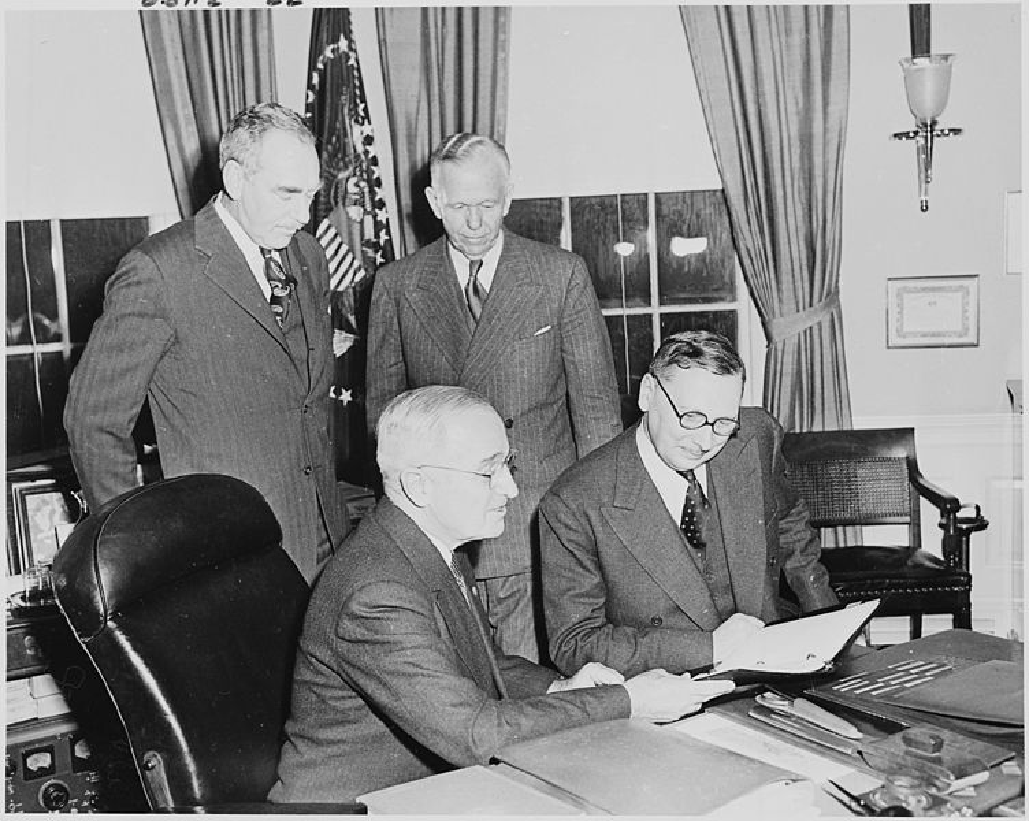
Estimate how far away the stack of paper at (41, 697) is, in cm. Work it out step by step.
Opposite edges: (6, 716), (67, 704)
True span ≈ 21.2 cm
Span in the image = √((67 − 6)² + (716 − 704)²) = 62 px
Focal length ≈ 1130 px
Depth = focal length × true span ÷ span in the image = 1130 × 21.2 ÷ 62 = 386.4 cm
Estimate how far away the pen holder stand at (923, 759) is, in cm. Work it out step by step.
Opposite edges: (861, 745), (989, 770)
True span ≈ 17.1 cm
Span in the image = √((989 − 861)² + (770 − 745)²) = 130 px
Depth = focal length × true span ÷ span in the image = 1130 × 17.1 ÷ 130 = 148.6 cm
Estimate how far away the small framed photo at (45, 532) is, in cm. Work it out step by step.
Opposite edges: (43, 478), (43, 566)
True span ≈ 27.0 cm
Span in the image = 566 − 478 = 88 px
Depth = focal length × true span ÷ span in the image = 1130 × 27.0 ÷ 88 = 346.7 cm
